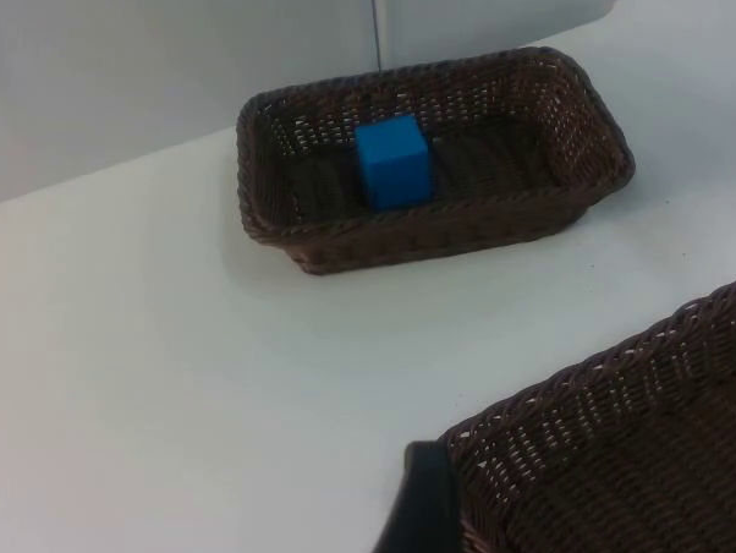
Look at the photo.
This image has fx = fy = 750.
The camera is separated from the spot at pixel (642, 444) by 47 centimetres.
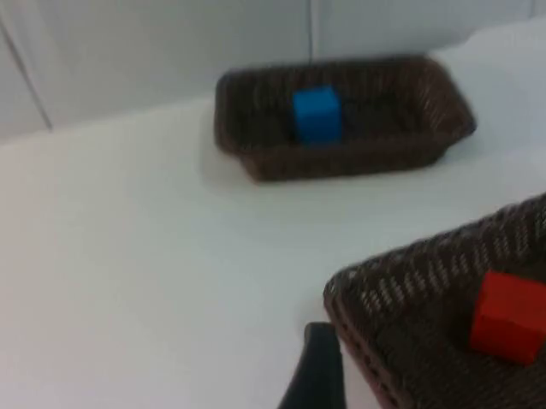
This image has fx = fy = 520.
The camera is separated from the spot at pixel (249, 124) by 70 centimetres.
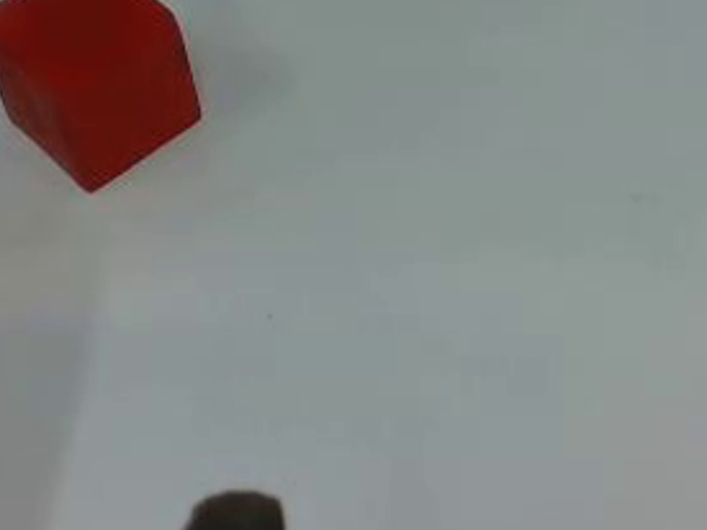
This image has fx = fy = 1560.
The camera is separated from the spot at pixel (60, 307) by 48 centimetres.
